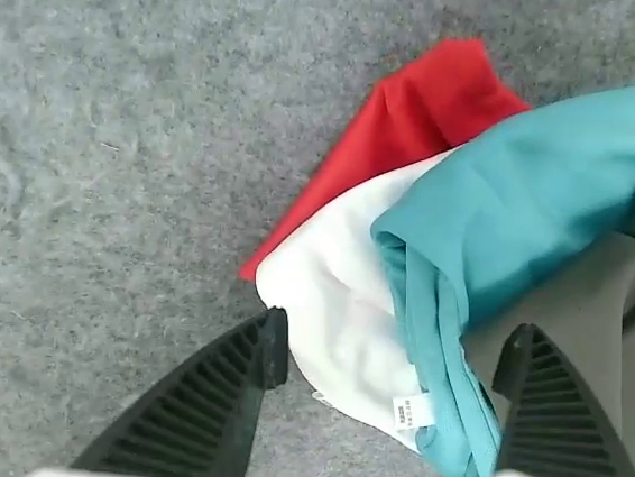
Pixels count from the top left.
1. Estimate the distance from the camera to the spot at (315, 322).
0.199 meters
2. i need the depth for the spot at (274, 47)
0.212 meters
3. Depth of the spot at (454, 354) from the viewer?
0.175 meters
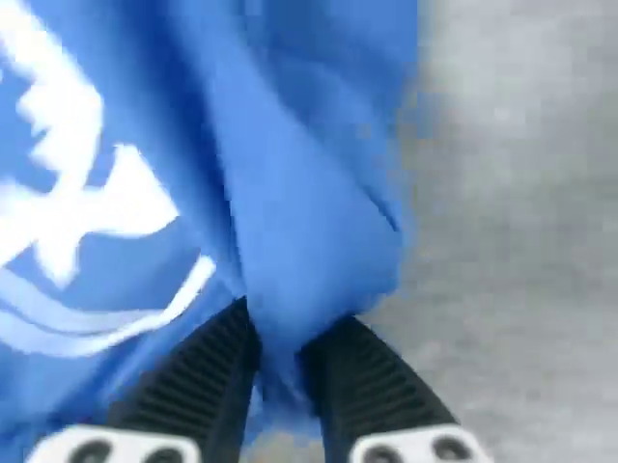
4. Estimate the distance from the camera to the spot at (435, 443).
0.075 meters
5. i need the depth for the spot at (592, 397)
0.172 meters
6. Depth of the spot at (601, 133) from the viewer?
0.130 meters
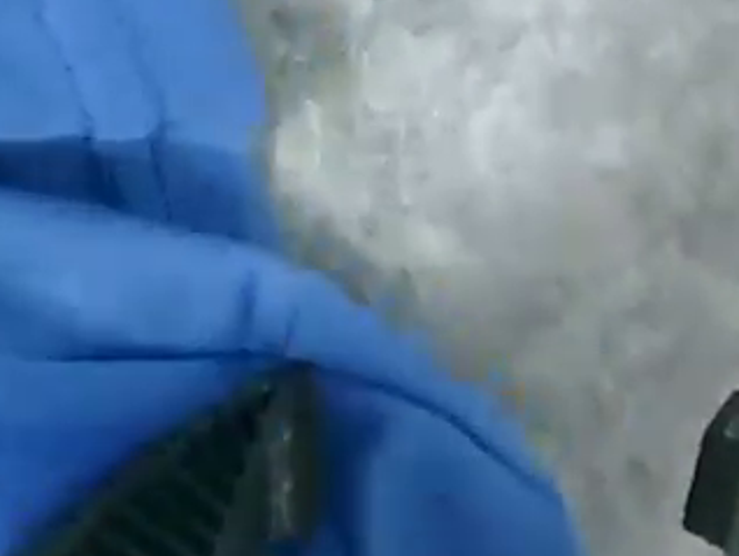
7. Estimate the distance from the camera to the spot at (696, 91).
0.135 meters
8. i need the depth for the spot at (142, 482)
0.104 meters
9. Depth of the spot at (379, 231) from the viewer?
0.131 meters
